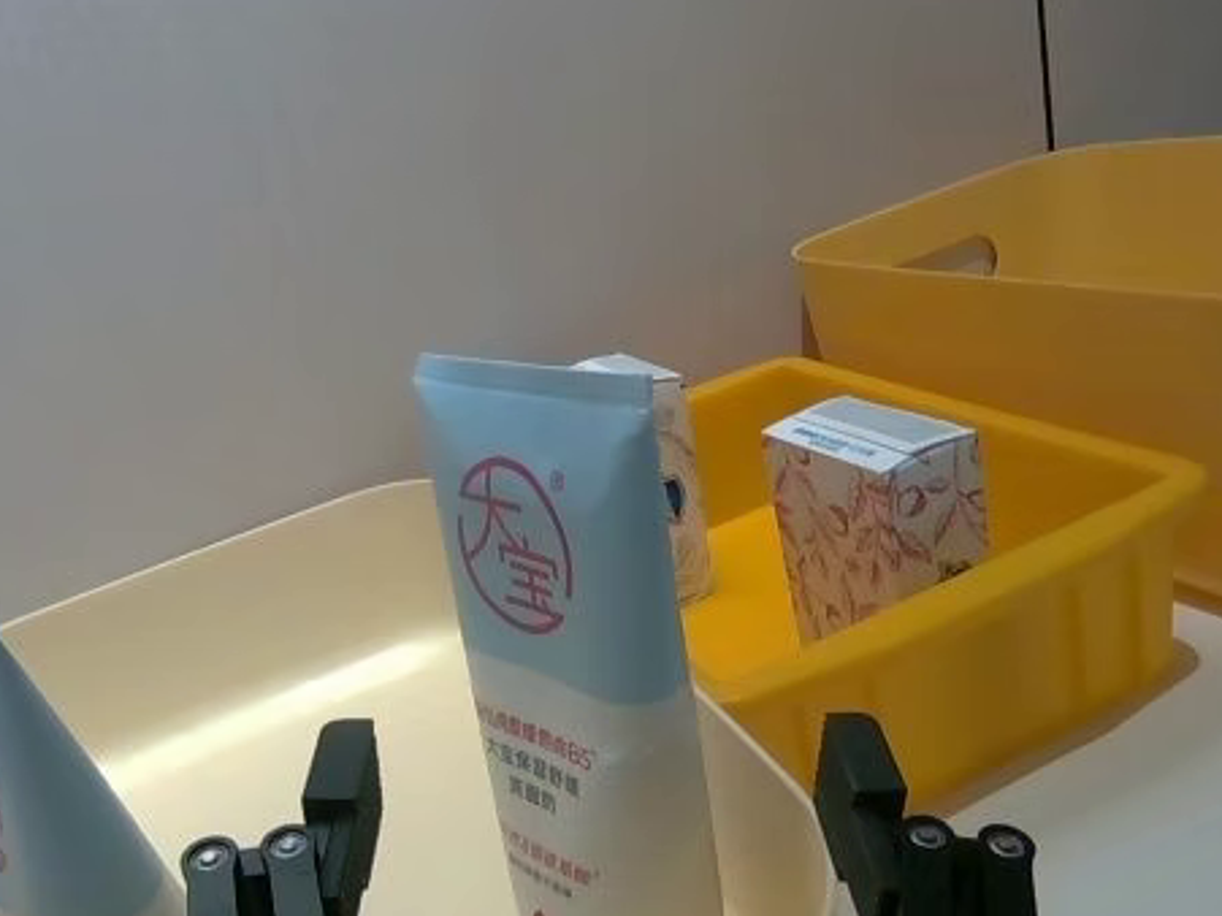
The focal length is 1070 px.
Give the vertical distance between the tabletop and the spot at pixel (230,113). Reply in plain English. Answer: Its height is 21.0 cm.
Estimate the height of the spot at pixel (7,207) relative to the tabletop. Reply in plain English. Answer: It's 19.5 cm up.
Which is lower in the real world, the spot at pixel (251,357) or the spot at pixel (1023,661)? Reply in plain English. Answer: The spot at pixel (1023,661) is lower.
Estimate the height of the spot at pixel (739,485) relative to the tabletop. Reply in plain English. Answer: It's 0.0 cm up.
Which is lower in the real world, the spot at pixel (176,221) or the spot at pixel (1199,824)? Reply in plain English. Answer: It's the spot at pixel (1199,824).
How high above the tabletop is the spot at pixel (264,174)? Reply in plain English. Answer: Its height is 18.5 cm.
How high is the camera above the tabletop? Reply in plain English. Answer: The camera is at 23.8 cm.
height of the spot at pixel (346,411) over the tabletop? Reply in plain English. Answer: It's 8.3 cm up.
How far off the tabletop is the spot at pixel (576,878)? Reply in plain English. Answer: Its height is 6.6 cm.
